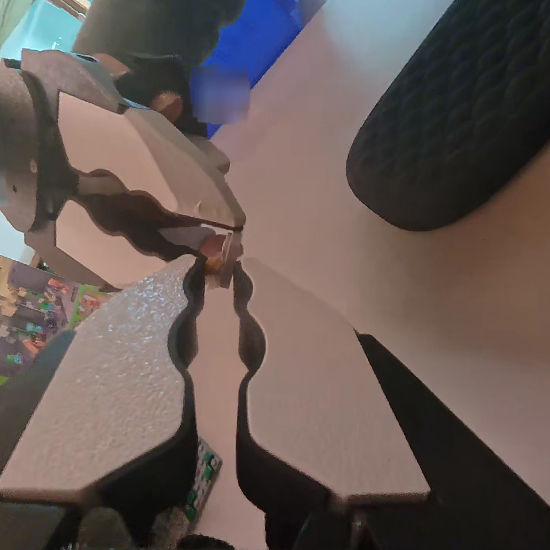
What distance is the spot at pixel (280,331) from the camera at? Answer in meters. 0.096 meters
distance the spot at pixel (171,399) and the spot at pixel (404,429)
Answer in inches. 1.6 inches
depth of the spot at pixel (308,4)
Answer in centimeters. 58.0 centimeters
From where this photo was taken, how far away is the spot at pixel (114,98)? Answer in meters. 0.146 meters
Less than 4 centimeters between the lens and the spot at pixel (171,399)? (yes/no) No
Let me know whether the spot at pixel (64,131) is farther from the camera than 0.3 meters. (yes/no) No
